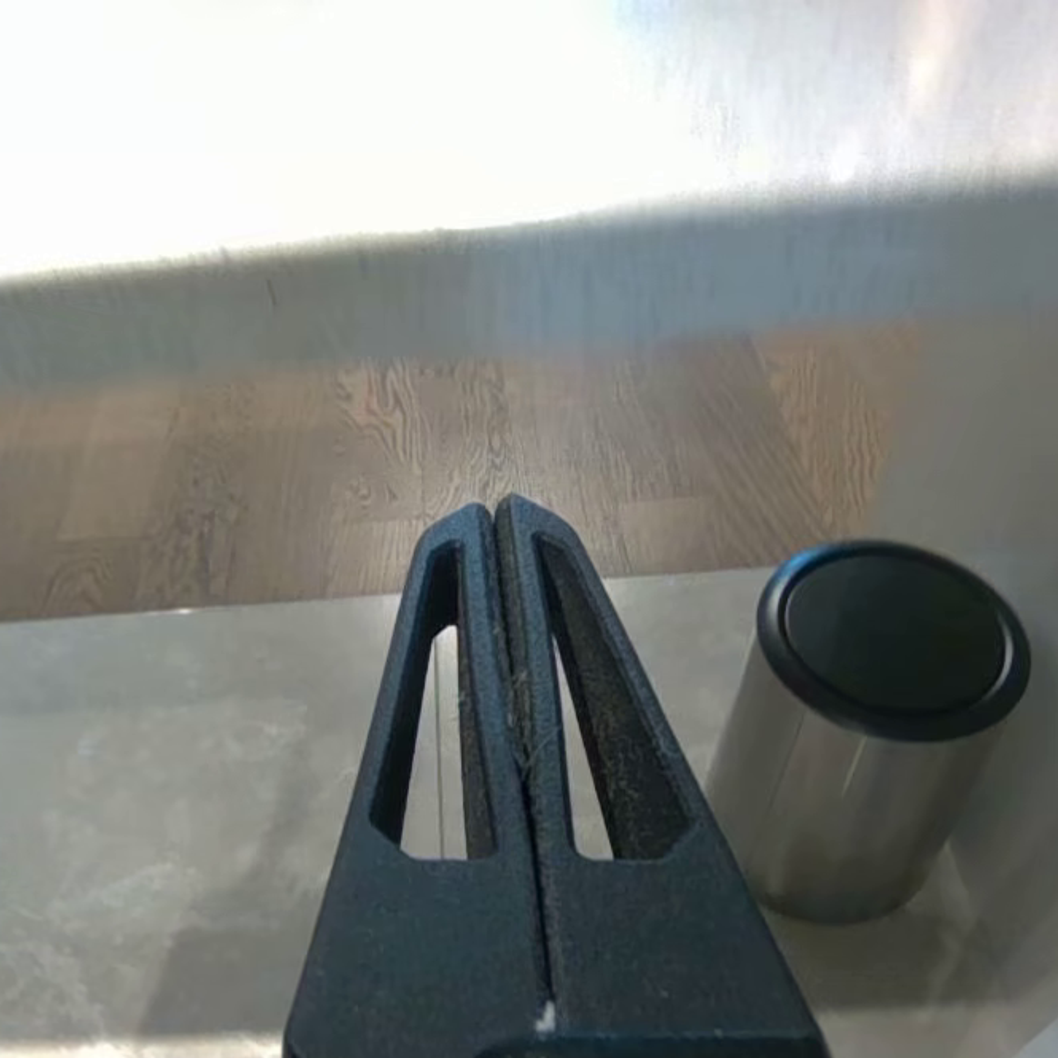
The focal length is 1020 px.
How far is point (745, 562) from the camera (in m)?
1.259
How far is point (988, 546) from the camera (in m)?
0.878
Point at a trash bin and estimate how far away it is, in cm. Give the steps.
Location: (886, 673)
Edges: (745, 674), (968, 790)
Span in the image = √((968 - 745)² + (790 - 674)²) = 251 px
Actual span ≈ 20.0 cm
Depth = focal length × actual span / span in the image = 1020 × 20.0 / 251 = 81.3 cm
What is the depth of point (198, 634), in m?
1.254
